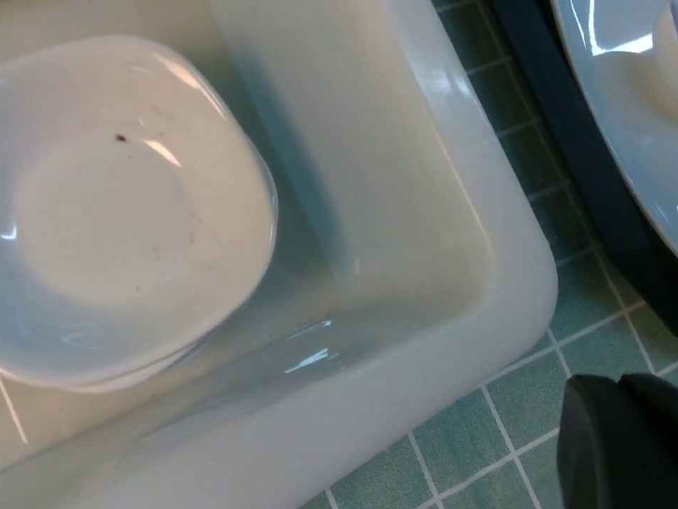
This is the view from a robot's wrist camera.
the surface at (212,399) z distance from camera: 29 cm.
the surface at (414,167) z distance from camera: 21 cm.
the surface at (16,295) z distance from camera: 25 cm.
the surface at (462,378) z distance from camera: 18 cm.
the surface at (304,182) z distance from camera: 32 cm.
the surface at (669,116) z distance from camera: 38 cm.
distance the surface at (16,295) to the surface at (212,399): 9 cm.
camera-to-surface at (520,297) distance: 19 cm.
